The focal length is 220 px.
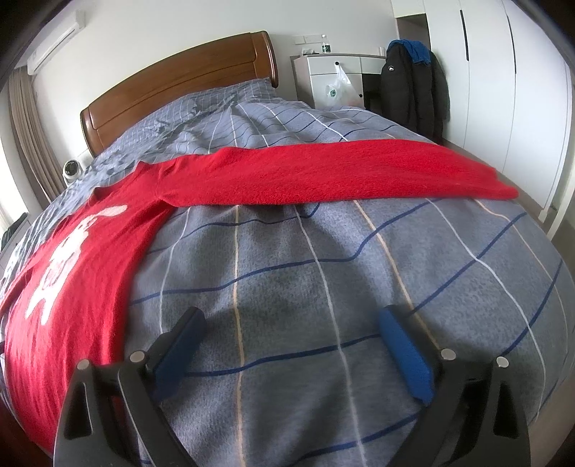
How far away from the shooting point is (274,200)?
6.55 inches

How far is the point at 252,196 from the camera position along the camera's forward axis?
0.172 meters

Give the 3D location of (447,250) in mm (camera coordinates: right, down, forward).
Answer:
(85, 2, 99)

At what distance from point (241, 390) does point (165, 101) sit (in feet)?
6.273

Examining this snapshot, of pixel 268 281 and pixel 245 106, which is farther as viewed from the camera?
pixel 245 106

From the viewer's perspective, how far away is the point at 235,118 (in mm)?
450

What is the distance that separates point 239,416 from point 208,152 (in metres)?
0.342

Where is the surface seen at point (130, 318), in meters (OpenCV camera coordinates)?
(-0.103, 0.047, 0.109)

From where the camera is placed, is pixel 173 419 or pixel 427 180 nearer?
pixel 173 419

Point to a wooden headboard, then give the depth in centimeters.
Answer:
(173,83), 118.9 centimeters

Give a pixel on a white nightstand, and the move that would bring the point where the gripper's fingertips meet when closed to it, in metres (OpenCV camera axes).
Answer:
(331,79), offset (0.278, -1.190, 1.070)

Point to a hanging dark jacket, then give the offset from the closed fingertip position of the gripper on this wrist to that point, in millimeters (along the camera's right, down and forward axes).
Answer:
[413,86], offset (916, -1225, 1010)

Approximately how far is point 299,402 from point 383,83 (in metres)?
1.824

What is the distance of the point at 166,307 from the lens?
4.30 inches

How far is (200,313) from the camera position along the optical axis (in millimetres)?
97

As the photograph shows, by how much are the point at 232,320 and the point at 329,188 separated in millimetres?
112

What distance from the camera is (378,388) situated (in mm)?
68

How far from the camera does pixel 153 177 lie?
292mm

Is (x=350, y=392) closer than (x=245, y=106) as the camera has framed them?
Yes

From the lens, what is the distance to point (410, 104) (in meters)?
1.226
